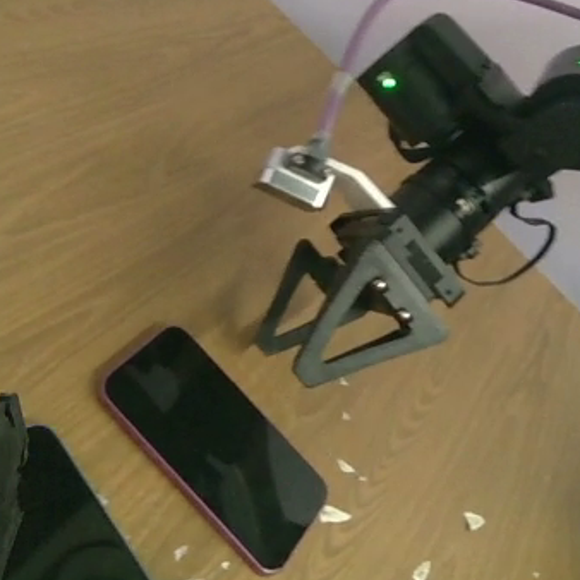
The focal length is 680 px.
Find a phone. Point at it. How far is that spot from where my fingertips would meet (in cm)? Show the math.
Where the fingertips would meet: pixel (334, 438), depth ≈ 9.5 cm
Phone: pixel (169, 395), depth ≈ 39.4 cm
Ahead = object depth − fingertip depth = 39.4 − 9.5 = 29.9 cm
Right of the fingertips ≈ -9.4 cm
Down from the fingertips ≈ 8.2 cm
Distance = √(ahead² + right² + down²) = √(29.9² + (-9.4)² + 8.2²) = 32.4 cm
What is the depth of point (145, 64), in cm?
58.4
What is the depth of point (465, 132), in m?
0.41
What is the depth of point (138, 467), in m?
0.37
